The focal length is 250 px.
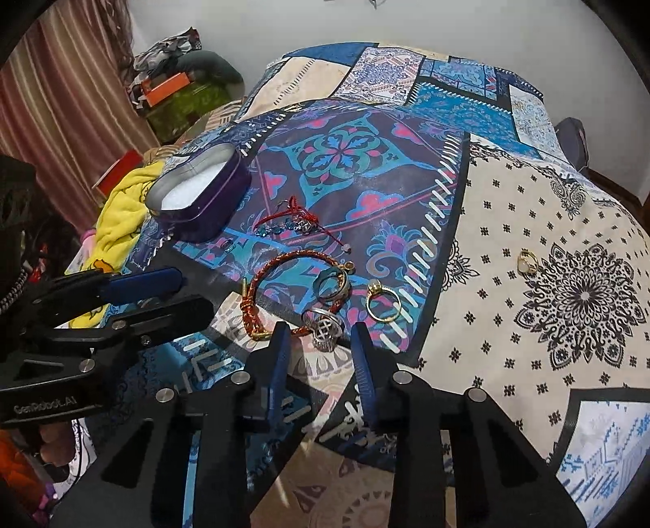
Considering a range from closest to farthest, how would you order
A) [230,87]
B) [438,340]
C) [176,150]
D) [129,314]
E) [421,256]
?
[129,314] → [438,340] → [421,256] → [176,150] → [230,87]

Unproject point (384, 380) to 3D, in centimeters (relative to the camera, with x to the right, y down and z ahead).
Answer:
(2.2, 3.7, 7.5)

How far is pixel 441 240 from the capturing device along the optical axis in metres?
0.15

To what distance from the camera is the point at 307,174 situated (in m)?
0.20

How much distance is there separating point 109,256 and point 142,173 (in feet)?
0.64

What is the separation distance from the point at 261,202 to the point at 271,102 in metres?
0.41

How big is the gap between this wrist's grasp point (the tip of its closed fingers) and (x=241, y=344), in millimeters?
42

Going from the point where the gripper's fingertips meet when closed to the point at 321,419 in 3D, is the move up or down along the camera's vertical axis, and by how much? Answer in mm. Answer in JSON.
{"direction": "down", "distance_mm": 31}

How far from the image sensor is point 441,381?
0.10 m

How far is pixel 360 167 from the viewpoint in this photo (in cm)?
18.0

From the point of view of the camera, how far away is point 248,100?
471 mm

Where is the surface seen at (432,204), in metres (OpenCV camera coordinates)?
(0.080, -0.044, 0.156)

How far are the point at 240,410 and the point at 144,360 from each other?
0.11 m

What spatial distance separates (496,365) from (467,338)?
0.080ft

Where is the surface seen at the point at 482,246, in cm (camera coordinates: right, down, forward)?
(11.1, -1.5, 14.1)

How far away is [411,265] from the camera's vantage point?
0.14m

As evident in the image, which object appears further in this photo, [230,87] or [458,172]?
[230,87]

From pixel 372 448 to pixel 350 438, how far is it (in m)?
0.01

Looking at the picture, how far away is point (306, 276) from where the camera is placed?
0.495 feet

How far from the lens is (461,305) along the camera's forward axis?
0.12 m

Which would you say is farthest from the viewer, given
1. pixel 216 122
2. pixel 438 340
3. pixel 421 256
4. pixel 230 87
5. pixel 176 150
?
pixel 230 87

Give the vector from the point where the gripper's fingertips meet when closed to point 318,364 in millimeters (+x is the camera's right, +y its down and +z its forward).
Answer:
(0, 10, -12)

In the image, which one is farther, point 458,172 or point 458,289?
point 458,172

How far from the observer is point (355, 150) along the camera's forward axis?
19.0cm

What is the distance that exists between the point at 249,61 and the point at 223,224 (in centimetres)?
164.0

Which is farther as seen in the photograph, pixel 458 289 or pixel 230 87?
pixel 230 87

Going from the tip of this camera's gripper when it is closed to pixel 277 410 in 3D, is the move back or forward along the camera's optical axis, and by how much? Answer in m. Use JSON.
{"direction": "back", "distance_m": 0.059}
